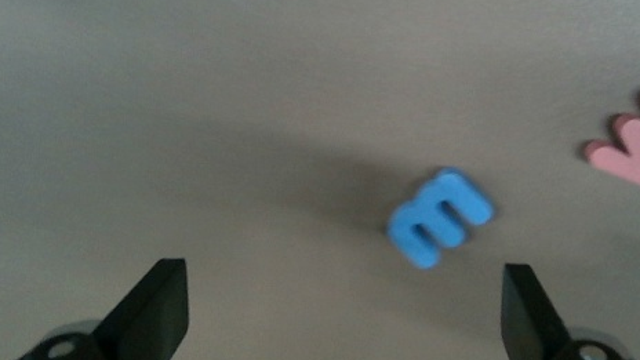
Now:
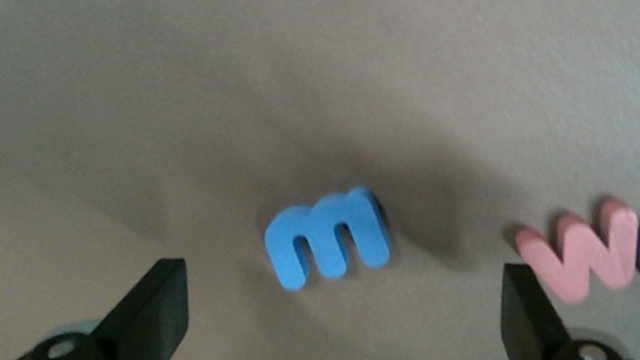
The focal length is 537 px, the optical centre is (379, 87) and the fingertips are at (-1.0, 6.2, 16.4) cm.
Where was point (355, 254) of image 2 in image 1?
[464, 220]
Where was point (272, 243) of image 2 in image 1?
[396, 239]
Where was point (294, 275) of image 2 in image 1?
[424, 256]
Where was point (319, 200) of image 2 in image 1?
[417, 192]
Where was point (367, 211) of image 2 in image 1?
[457, 184]
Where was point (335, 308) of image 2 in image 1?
[468, 269]
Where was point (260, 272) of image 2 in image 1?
[394, 264]
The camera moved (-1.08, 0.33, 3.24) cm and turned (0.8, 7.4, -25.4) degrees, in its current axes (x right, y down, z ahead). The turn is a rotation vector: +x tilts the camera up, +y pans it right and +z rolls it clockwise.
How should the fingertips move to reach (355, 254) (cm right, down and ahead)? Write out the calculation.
Match in image 1: (464, 220)
Lens distortion: small
Corrected for the turn = (464, 220) rotated by (-0.8, -7.4, 25.4) degrees = (330, 236)
Shift in x = 330 − 355 = -25 px
Pixels from centre = 330 − 379 = -49 px
Depth = (focal length × move right − pixels from centre × move ahead) / shift = (537 × (-1.08) − (-49) × 3.24) / (-25) = (-579.96 − (-158.76)) / (-25) = -421.2 / (-25) = 16.8 cm
Right of the camera = (x − centre x) × depth / focal length = (355 − 379) × 16.8 / 537 = -0.8 cm
Down from the camera = (y − centre y) × depth / focal length = (254 − 87) × 16.8 / 537 = 5.2 cm
Offset = (right, down, depth) − fingertips = (-0.8, 5.2, 16.8) − (-1.0, 6.2, 16.4) = (0.2, -1.0, 0.4) cm
Between the fingers? yes
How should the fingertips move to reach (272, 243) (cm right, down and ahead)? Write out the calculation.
Match in image 1: (396, 239)
Lens distortion: small
Corrected for the turn = (396, 239) rotated by (-0.8, -7.4, 25.4) degrees = (259, 226)
Shift in y = 226 − 243 = -17 px
Pixels from centre = 226 − 87 = 139 px
Depth = (focal length × move down − pixels from centre × move ahead) / shift = (537 × 0.33 − 139 × 3.24) / (-17) = (177.21 − 450.36) / (-17) = -273.15 / (-17) = 16.1 cm
Right of the camera = (x − centre x) × depth / focal length = (272 − 379) × 16.1 / 537 = -3.2 cm
Down from the camera = (y − centre y) × depth / focal length = (243 − 87) × 16.1 / 537 = 4.7 cm
Offset = (right, down, depth) − fingertips = (-3.2, 4.7, 16.1) − (-1.0, 6.2, 16.4) = (-2.2, -1.5, -0.3) cm
Between the fingers? maybe
